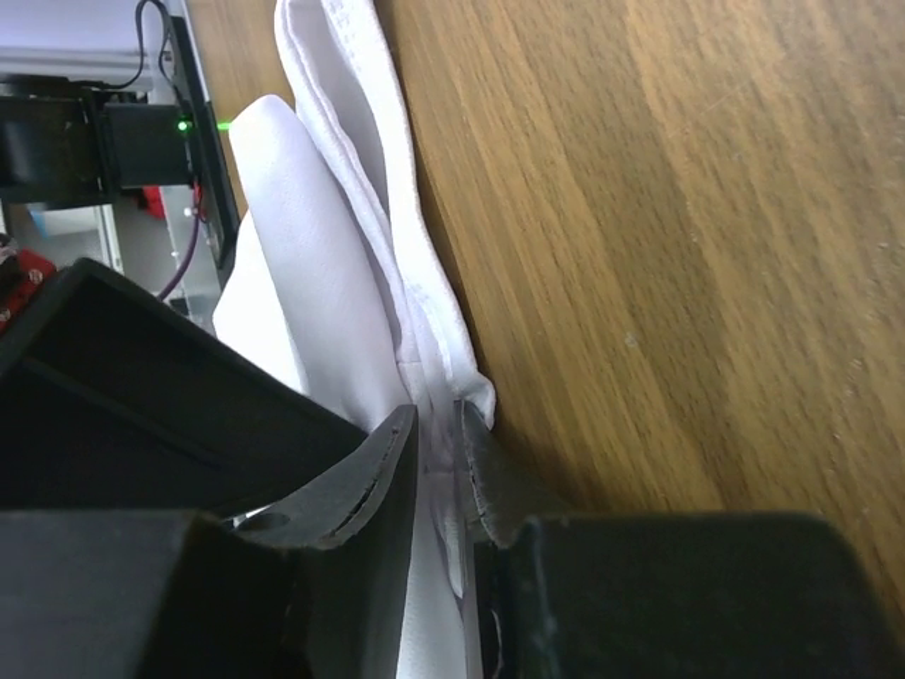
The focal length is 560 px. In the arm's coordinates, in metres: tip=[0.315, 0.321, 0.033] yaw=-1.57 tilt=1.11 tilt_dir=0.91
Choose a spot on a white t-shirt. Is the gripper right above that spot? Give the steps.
White t-shirt: pixel (311, 241)
Where the gripper would land: (435, 415)
Error right in the picture ~ -0.039 m
Error up in the picture ~ 0.044 m
Picture right, in the arm's axes = (cos(yaw), sin(yaw)) = (cos(-1.57), sin(-1.57)) = (0.001, -1.000)
Picture up, in the arm's axes = (-sin(yaw), cos(yaw)) = (1.000, 0.001)
Move = error right * picture right + error up * picture up = -0.039 * (0.001, -1.000) + 0.044 * (1.000, 0.001) = (0.044, 0.039) m
New position = tip + move = (0.315, 0.321) + (0.044, 0.039) = (0.359, 0.360) m
Length of the move = sqrt(0.044**2 + 0.039**2) = 0.059 m
Lined up (within 0.02 m)? 0.059 >= 0.02, so no
